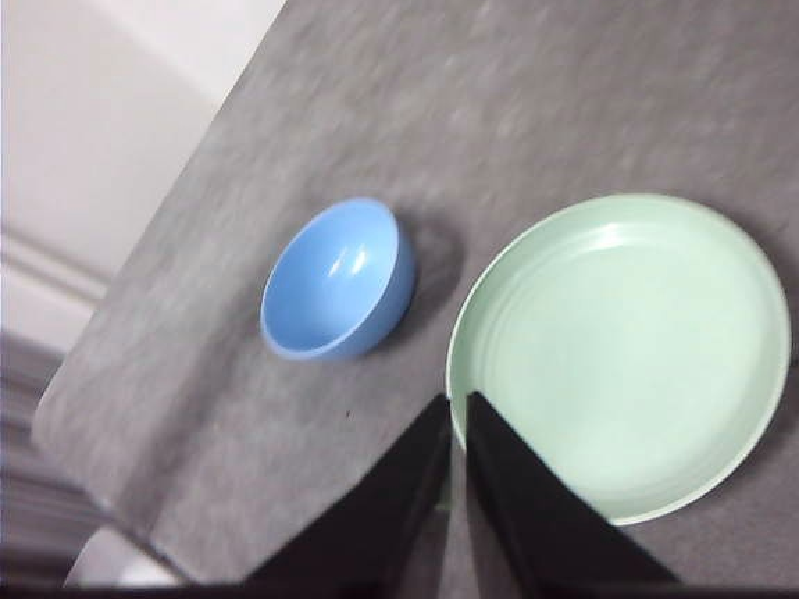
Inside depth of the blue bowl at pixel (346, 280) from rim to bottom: 51 millimeters
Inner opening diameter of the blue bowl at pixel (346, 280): 131 millimeters
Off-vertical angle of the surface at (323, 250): 34°
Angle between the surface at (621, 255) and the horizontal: 10°
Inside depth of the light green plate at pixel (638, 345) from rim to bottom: 24 millimeters
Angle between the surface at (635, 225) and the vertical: 51°
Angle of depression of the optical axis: 43°
